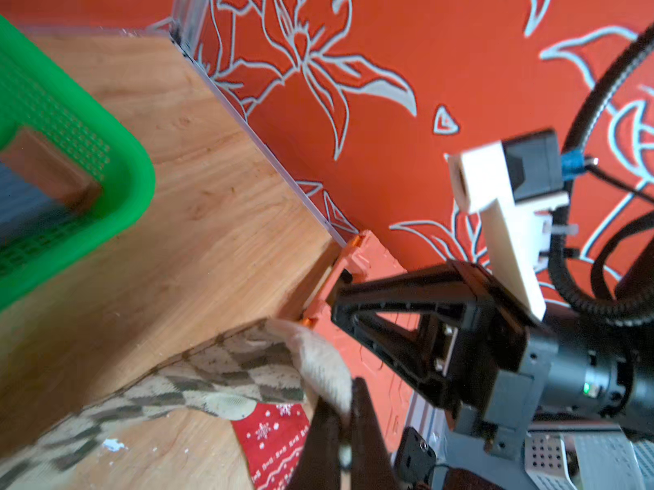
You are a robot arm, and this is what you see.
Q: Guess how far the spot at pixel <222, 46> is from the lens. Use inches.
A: 20.3 inches
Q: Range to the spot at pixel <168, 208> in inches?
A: 14.5 inches
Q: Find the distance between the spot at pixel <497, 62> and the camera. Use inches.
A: 13.4 inches
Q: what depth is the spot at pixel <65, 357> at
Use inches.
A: 10.3 inches
